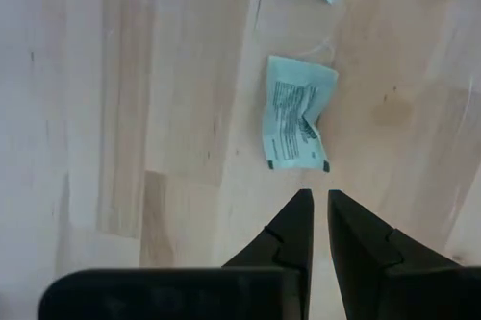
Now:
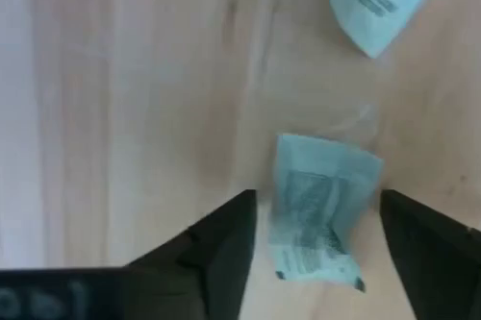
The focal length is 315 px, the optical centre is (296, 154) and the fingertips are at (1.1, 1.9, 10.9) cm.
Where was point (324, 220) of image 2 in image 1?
[299, 114]
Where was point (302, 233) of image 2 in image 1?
[285, 123]
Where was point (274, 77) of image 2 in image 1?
[265, 19]
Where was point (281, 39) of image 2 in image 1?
out of view
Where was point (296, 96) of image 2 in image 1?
[280, 31]
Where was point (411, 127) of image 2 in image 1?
[357, 51]
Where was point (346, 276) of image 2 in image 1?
[316, 161]
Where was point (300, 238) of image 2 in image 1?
[284, 128]
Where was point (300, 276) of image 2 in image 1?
[284, 163]
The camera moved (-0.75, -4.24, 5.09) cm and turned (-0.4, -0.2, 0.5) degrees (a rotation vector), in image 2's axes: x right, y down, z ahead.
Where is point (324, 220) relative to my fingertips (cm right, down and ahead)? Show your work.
Match in image 1: (299, 114)
Lens distortion: small
Without the rotation = (299, 114) rotated by (0.4, 0.2, -0.5) degrees = (300, 112)
Parallax in y = 112 − 220 = -108 px
Pixels from centre = 112 − 154 = -42 px
Depth = (focal length × move down − pixels from centre × move ahead) ÷ parallax = (315 × (-4.24) − (-42) × 5.09) ÷ (-108) = (-1335.6 − (-213.78)) ÷ (-108) = -1121.82 ÷ (-108) = 10.4 cm
Right of the camera = (x − centre x) × depth ÷ focal length = (324 − 296) × 10.4 ÷ 315 = 0.9 cm
Down from the camera = (y − centre y) × depth ÷ focal length = (220 − 154) × 10.4 ÷ 315 = 2.2 cm
Offset = (right, down, depth) − fingertips = (0.9, 2.2, 10.4) − (1.1, 1.9, 10.9) = (-0.2, 0.3, -0.5) cm
Between the fingers? yes
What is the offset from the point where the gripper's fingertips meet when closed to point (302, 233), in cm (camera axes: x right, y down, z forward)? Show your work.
Match in image 1: (285, 123)
Lens distortion: small
Without the rotation = (285, 123) rotated by (0.4, 0.2, -0.5) degrees = (286, 121)
Parallax in y = 121 − 233 = -112 px
Pixels from centre = 121 − 154 = -33 px
Depth = (focal length × move down − pixels from centre × move ahead) ÷ parallax = (315 × (-4.24) − (-33) × 5.09) ÷ (-112) = (-1335.6 − (-167.97)) ÷ (-112) = -1167.63 ÷ (-112) = 10.4 cm
Right of the camera = (x − centre x) × depth ÷ focal length = (302 − 296) × 10.4 ÷ 315 = 0.2 cm
Down from the camera = (y − centre y) × depth ÷ focal length = (233 − 154) × 10.4 ÷ 315 = 2.6 cm
Offset = (right, down, depth) − fingertips = (0.2, 2.6, 10.4) − (1.1, 1.9, 10.9) = (-0.9, 0.7, -0.5) cm
Between the fingers? yes
